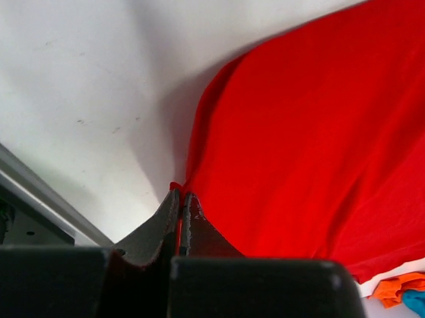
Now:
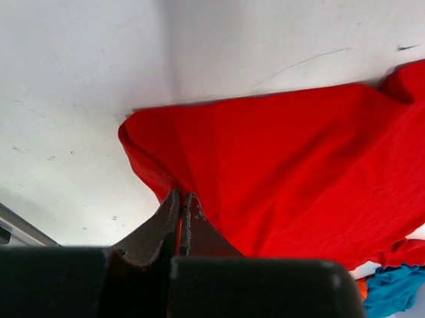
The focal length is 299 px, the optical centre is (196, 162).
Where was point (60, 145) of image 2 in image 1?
[125, 110]
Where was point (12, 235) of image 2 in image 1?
[76, 240]
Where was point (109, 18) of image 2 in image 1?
out of view
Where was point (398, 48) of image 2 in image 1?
out of view
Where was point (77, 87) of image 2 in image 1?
[144, 26]
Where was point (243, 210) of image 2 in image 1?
[319, 174]
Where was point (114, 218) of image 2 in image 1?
hidden
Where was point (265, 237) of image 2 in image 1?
[341, 210]
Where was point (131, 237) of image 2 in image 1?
on the gripper
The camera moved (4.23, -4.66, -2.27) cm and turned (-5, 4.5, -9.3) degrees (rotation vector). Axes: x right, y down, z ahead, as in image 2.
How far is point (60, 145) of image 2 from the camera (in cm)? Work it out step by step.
Match in image 1: (125, 110)
Lens distortion: small
With the camera's turn undone = (125, 110) rotated by (5, -4.5, 9.3) degrees = (110, 68)
Disparity in y = 68 − 145 = -77 px
Pixels from centre = 68 − 162 = -94 px
Depth = (focal length × move down − pixels from centre × move ahead) / disparity = (299 × (-4.66) − (-94) × (-2.27)) / (-77) = (-1393.34 − 213.38) / (-77) = -1606.72 / (-77) = 20.9 cm
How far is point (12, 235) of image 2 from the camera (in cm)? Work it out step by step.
Match in image 1: (76, 240)
Lens distortion: small
With the camera's turn undone = (76, 240) rotated by (5, -4.5, 9.3) degrees = (41, 193)
Disparity in y = 193 − 235 = -42 px
Pixels from centre = 193 − 162 = 31 px
Depth = (focal length × move down − pixels from centre × move ahead) / disparity = (299 × (-4.66) − 31 × (-2.27)) / (-42) = (-1393.34 − (-70.37)) / (-42) = -1322.97 / (-42) = 31.5 cm
